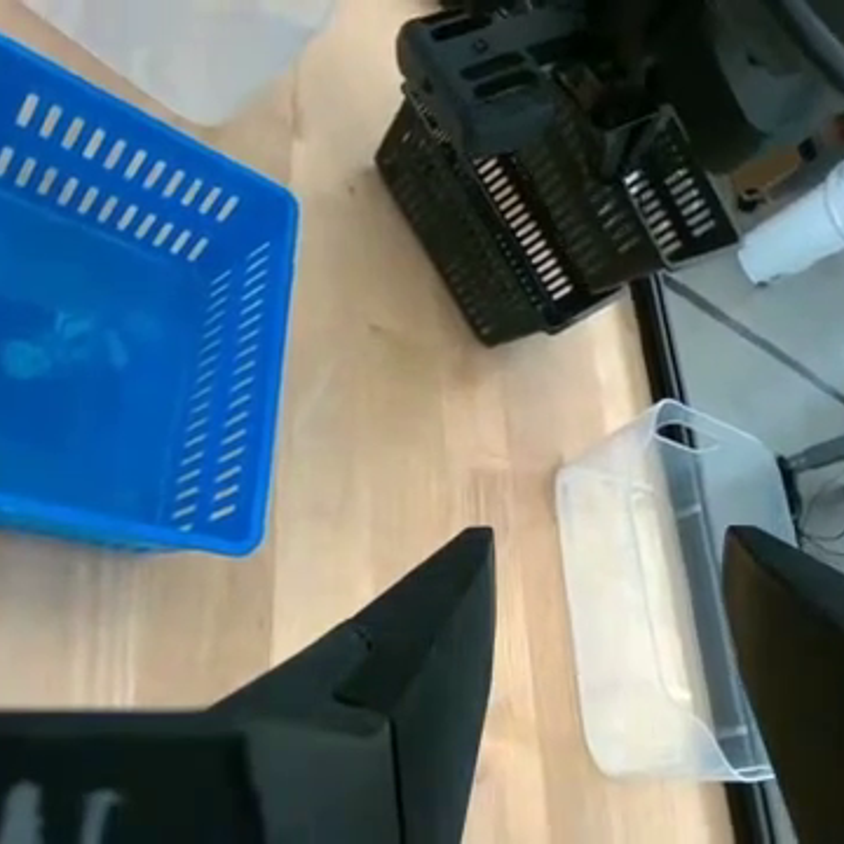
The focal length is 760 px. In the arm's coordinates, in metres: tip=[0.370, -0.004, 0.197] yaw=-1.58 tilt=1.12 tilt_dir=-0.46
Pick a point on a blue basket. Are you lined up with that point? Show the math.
Blue basket: at (45, 385)
Where the gripper would land if lowered vertically: (125, 751)
Error right in the picture ≈ -0.060 m
Error up in the picture ≈ 0.109 m
Picture right, in the arm's axes = (cos(yaw), sin(yaw)) = (cos(-1.58), sin(-1.58)) = (-0.009, -1.000)
Picture up, in the arm's axes = (-sin(yaw), cos(yaw)) = (1.000, -0.009)
Move = error right · picture right + error up · picture up = -0.060 · (-0.009, -1.000) + 0.109 · (1.000, -0.009) = (0.110, 0.059) m
Goal = tip + move = (0.370, -0.004) + (0.110, 0.059) = (0.480, 0.055) m
Length of the move = √(0.110² + 0.059²) = 0.125 m
Lined up (within 0.02 m)? 0.125 ≥ 0.02, so no
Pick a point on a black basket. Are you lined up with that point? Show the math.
Black basket: at (540, 233)
Where the gripper would land if lowered vertically: (125, 751)
Error right in the picture ≈ 0.116 m
Error up in the picture ≈ 0.264 m
Picture right, in the arm's axes = (cos(yaw), sin(yaw)) = (cos(-1.58), sin(-1.58)) = (-0.009, -1.000)
Picture up, in the arm's axes = (-sin(yaw), cos(yaw)) = (1.000, -0.009)
Move = error right · picture right + error up · picture up = 0.116 · (-0.009, -1.000) + 0.264 · (1.000, -0.009) = (0.263, -0.118) m
Goal = tip + move = (0.370, -0.004) + (0.263, -0.118) = (0.633, -0.122) m
Length of the move = √(0.263² + (-0.118)²) = 0.288 m
Lined up (within 0.02 m)? 0.288 ≥ 0.02, so no
